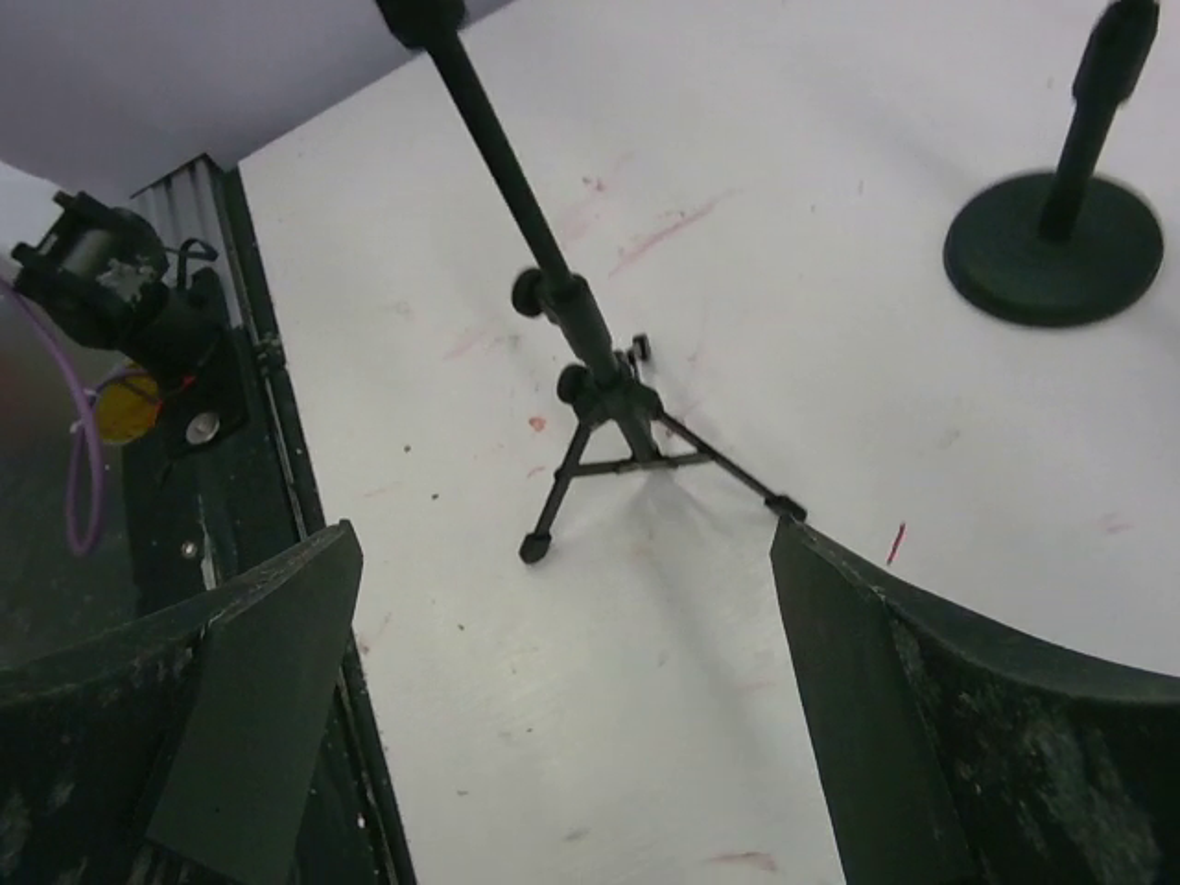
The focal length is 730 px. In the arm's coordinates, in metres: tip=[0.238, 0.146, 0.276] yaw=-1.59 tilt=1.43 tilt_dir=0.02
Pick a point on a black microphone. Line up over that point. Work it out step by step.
Black microphone: pixel (428, 28)
Spot straight below the gripper: (700, 745)
Gap right in the picture: about -0.030 m
Gap up in the picture: about 0.136 m
Picture right, in the arm's axes = (cos(yaw), sin(yaw)) = (cos(-1.59), sin(-1.59)) = (-0.019, -1.000)
Picture up, in the arm's axes = (-sin(yaw), cos(yaw)) = (1.000, -0.019)
Move = gap right * picture right + gap up * picture up = -0.030 * (-0.019, -1.000) + 0.136 * (1.000, -0.019) = (0.137, 0.027) m
Goal = tip + move = (0.238, 0.146) + (0.137, 0.027) = (0.375, 0.173) m
Distance to move = sqrt(0.137^2 + 0.027^2) = 0.140 m
Lined up before the move (within 0.02 m)? 0.140 >= 0.02, so no
